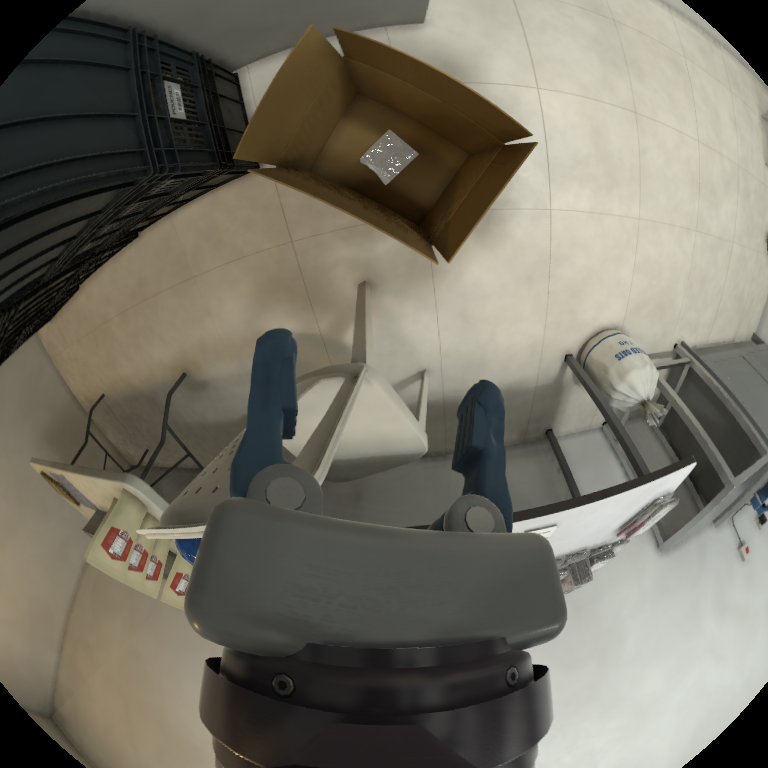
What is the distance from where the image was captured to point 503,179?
402 millimetres

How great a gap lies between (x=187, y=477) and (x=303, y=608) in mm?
2304

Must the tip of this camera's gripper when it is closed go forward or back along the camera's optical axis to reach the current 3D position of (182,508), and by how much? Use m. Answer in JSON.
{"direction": "forward", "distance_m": 0.183}

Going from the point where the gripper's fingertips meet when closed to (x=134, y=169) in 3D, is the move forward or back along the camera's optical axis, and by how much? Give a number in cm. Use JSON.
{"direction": "forward", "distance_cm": 13.7}

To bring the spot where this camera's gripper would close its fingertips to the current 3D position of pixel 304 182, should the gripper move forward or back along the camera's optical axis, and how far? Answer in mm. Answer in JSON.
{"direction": "forward", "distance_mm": 349}

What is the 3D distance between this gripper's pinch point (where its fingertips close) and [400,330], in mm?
996

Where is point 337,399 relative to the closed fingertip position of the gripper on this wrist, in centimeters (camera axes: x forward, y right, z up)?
(45.2, -9.2, -3.5)

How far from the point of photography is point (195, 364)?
3.956 feet

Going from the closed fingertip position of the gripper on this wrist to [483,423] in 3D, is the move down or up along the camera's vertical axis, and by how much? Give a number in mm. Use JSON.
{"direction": "down", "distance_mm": 19}

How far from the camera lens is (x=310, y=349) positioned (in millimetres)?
1155

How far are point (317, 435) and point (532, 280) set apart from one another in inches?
37.02

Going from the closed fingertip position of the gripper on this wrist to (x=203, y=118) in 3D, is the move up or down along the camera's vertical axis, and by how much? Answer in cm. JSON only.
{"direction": "up", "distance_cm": 64.0}

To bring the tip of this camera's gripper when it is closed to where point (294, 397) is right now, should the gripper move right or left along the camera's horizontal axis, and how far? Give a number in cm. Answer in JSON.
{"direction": "left", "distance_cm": 2.7}

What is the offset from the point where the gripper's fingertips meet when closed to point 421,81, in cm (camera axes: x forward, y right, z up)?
(21.2, 7.1, 56.4)

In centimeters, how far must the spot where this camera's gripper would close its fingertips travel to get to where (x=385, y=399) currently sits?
61.5

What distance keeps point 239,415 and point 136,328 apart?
2.382 ft

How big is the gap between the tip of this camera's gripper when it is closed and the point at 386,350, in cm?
103.9

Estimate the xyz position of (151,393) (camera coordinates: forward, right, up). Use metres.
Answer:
(1.335, -1.360, -0.056)

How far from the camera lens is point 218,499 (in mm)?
309

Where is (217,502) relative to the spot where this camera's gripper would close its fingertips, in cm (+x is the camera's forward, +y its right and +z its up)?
(18.2, -20.8, -15.2)
